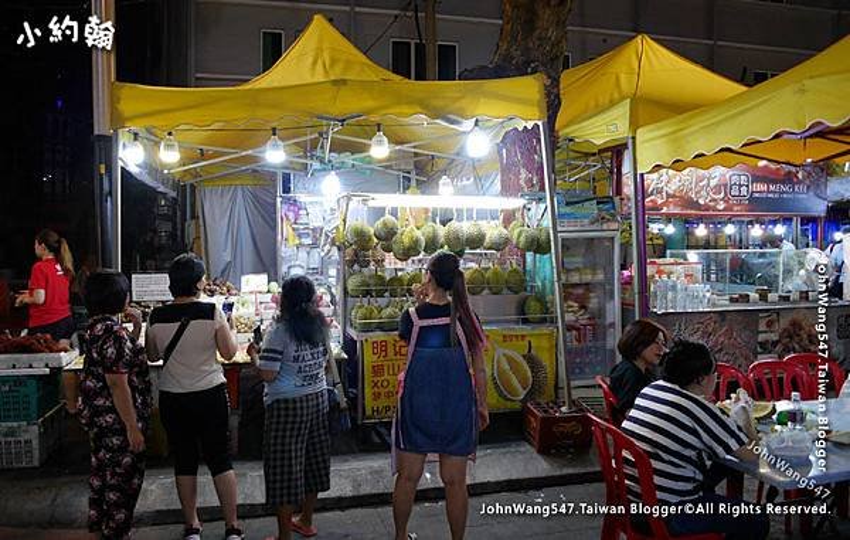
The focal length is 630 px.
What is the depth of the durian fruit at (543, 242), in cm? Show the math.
Opposite edges: (544, 227), (541, 254)
Real size ≈ 25.8 cm
Size in the image = sqrt((544 - 541)^2 + (254 - 227)^2) = 27 px
Distance from the camera = focal length * real size / size in the image = 630 * 25.8 / 27 = 602.0 cm
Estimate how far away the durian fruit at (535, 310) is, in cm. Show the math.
Opposite edges: (533, 294), (533, 322)
Real size ≈ 27.5 cm
Size in the image = 322 - 294 = 28 px
Distance from the camera = focal length * real size / size in the image = 630 * 27.5 / 28 = 618.8 cm
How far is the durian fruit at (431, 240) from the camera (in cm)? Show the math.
Opposite edges: (430, 222), (430, 254)
Real size ≈ 30.2 cm
Size in the image = 254 - 222 = 32 px
Distance from the camera = focal length * real size / size in the image = 630 * 30.2 / 32 = 594.6 cm
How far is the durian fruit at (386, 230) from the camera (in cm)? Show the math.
Opposite edges: (386, 215), (386, 241)
Real size ≈ 24.6 cm
Size in the image = 241 - 215 = 26 px
Distance from the camera = focal length * real size / size in the image = 630 * 24.6 / 26 = 596.1 cm
